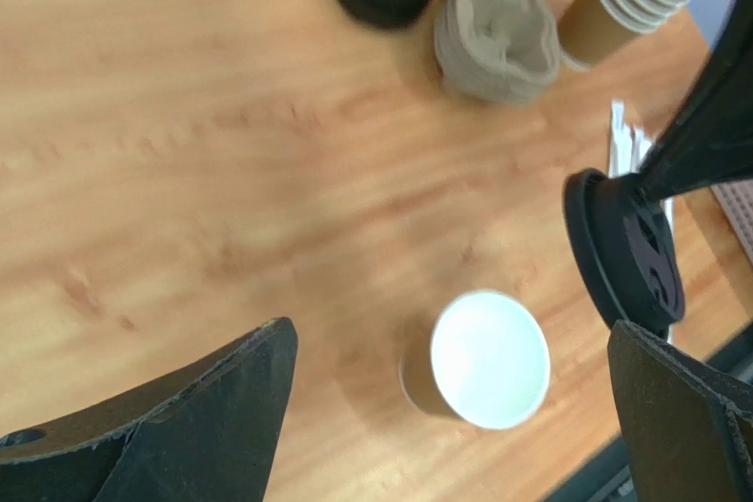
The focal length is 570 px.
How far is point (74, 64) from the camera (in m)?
0.394
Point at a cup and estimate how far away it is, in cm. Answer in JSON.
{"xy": [475, 376], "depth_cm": 36.3}
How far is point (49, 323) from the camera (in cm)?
34.4
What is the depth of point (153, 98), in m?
0.412
